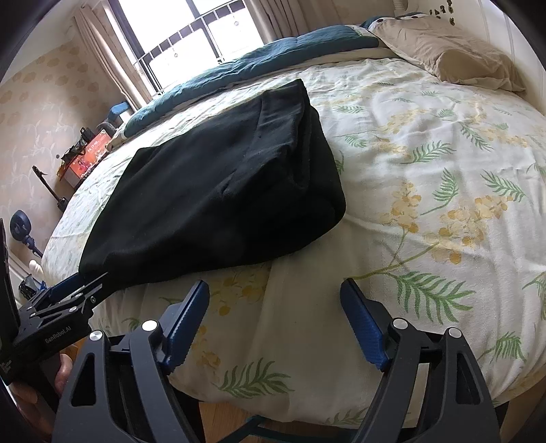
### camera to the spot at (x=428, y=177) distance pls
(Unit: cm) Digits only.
14.3

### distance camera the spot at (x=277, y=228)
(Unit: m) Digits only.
0.118

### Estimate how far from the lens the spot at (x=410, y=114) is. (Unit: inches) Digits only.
8.3

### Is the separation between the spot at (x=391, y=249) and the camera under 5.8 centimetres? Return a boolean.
False

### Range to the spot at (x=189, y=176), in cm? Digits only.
16.8

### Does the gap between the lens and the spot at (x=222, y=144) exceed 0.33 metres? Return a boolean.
False

